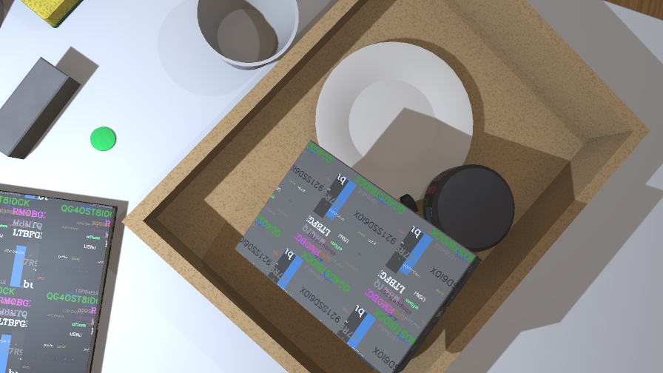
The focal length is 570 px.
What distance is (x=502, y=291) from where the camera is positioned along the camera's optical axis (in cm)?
52.4

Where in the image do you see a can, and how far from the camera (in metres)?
(470, 206), 0.542 metres

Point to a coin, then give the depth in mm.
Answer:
[103,138], 543 mm

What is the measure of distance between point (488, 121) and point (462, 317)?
0.209 metres

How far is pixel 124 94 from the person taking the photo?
0.549 meters

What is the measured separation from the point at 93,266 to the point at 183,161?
0.454 ft

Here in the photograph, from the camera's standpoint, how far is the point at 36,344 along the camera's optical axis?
51.3 centimetres

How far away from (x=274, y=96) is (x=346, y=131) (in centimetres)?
8.0

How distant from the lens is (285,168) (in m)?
0.568

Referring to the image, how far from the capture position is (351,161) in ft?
1.863

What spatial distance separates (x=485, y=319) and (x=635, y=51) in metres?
0.356

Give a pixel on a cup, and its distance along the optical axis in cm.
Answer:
(246, 29), 56.4 cm

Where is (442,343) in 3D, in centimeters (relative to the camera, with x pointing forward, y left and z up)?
(52.9, -10.4, -14.7)

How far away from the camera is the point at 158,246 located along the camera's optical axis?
18.84 inches

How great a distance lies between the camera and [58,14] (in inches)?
20.66

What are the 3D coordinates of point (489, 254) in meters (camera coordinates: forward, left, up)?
(0.596, -0.167, -0.072)

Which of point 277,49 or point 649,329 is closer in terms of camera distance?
point 277,49

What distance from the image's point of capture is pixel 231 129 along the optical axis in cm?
49.0

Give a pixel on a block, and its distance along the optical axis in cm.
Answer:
(33, 108), 50.0 cm

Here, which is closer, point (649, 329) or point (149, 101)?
point (149, 101)

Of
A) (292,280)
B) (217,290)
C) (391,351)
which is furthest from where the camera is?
(217,290)
